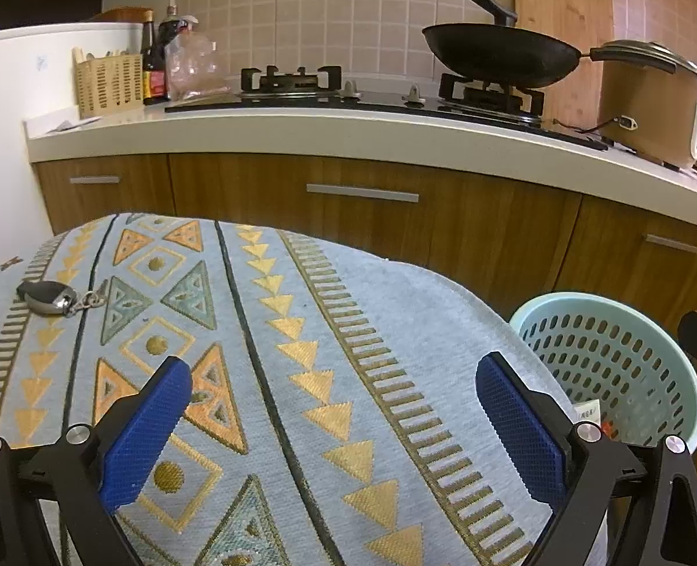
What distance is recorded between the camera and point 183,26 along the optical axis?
0.72 meters

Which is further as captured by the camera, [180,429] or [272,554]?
[180,429]

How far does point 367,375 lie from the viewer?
216 millimetres

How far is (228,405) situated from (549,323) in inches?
15.14

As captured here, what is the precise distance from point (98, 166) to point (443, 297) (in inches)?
23.00

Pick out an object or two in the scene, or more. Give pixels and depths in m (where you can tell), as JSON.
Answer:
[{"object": "patterned tablecloth", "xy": [277, 340], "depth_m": 0.232}, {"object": "black wok", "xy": [503, 54], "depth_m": 0.445}, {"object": "car key", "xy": [46, 297], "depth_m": 0.217}, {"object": "rice cooker", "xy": [648, 109]}]

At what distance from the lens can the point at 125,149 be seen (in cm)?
44.9

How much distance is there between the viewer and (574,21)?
1.987 feet

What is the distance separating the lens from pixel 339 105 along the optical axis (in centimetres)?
45.7

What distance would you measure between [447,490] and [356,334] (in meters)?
0.12

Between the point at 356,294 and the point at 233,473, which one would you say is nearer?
the point at 233,473

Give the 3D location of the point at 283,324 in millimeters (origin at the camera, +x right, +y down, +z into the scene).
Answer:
(-45, 30, 246)

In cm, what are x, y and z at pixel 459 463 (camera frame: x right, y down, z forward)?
(6.0, 9.8, 16.6)

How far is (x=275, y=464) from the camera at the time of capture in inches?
6.31

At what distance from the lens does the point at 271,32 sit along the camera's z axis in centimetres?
80.6

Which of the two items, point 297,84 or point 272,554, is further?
point 297,84

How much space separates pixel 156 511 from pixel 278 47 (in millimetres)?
1055

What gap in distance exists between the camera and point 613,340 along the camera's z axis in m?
0.38
